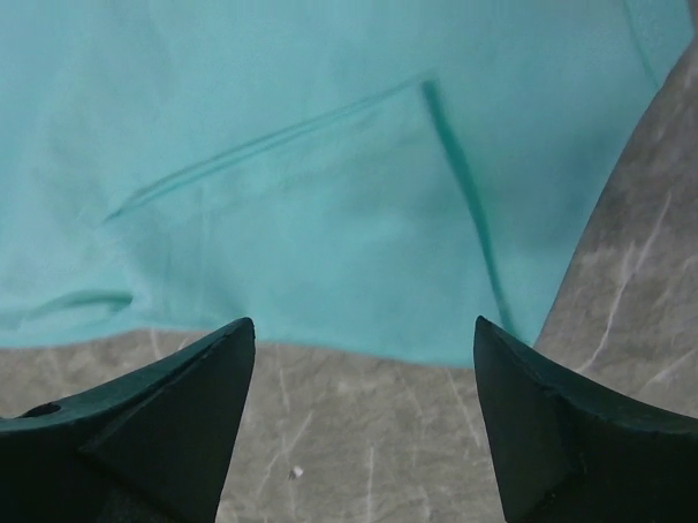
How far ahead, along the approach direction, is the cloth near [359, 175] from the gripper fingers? Approx. 6.9 cm
